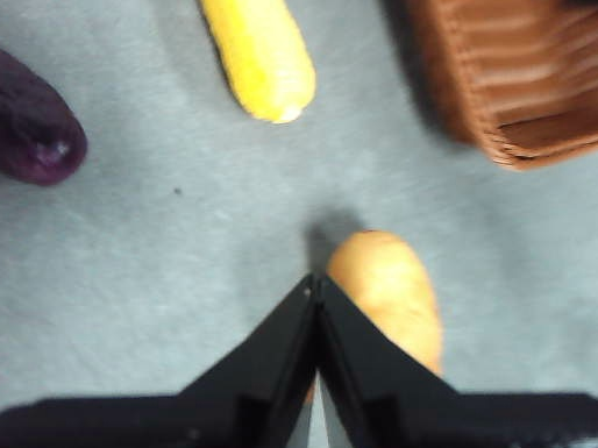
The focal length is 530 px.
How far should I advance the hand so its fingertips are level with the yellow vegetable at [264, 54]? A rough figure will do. 0.18m.
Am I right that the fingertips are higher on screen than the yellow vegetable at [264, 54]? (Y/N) N.
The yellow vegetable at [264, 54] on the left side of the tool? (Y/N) Y.
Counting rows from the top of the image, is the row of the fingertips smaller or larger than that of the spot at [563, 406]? Smaller.
